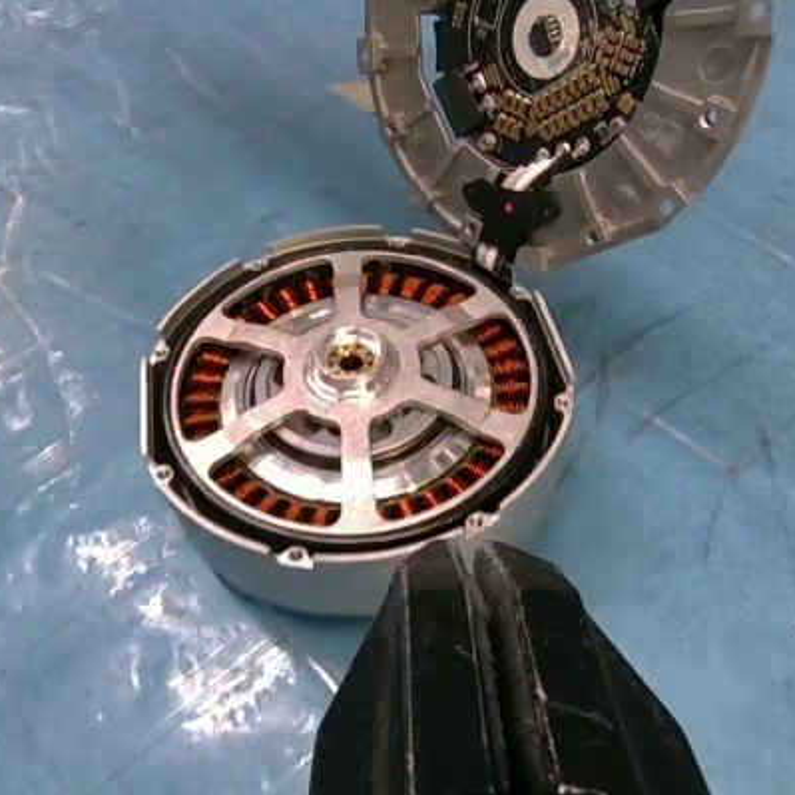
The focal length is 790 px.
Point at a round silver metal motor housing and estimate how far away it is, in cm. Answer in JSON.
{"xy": [359, 397], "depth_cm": 16.7}
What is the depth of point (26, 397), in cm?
22.1
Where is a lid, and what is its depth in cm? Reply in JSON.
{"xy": [558, 128], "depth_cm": 16.9}
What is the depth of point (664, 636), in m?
0.168
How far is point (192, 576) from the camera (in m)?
0.186
